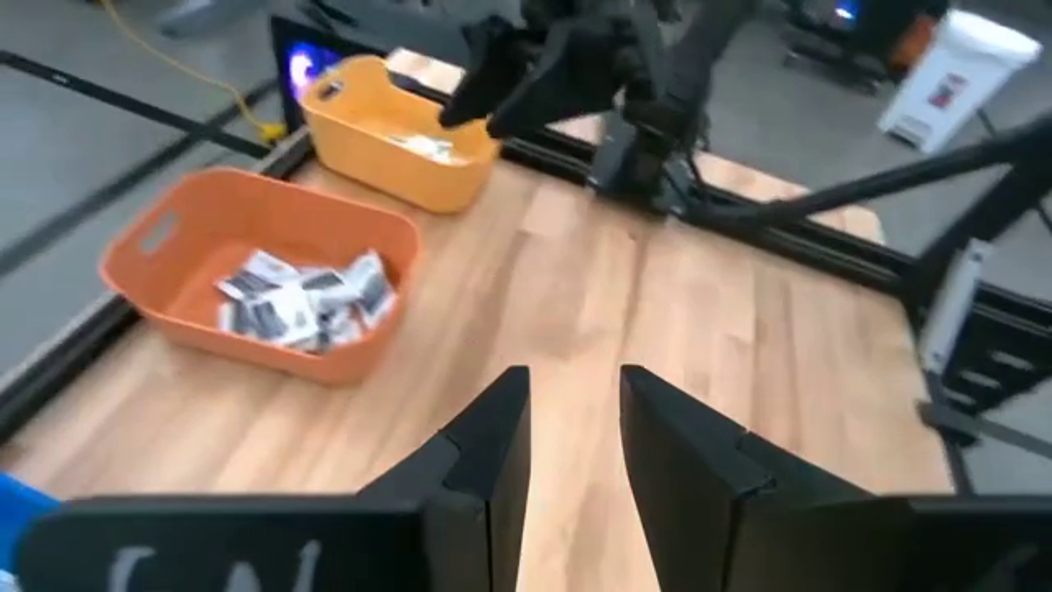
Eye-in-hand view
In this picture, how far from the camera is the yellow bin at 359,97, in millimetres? 639
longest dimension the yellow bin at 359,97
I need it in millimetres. 213
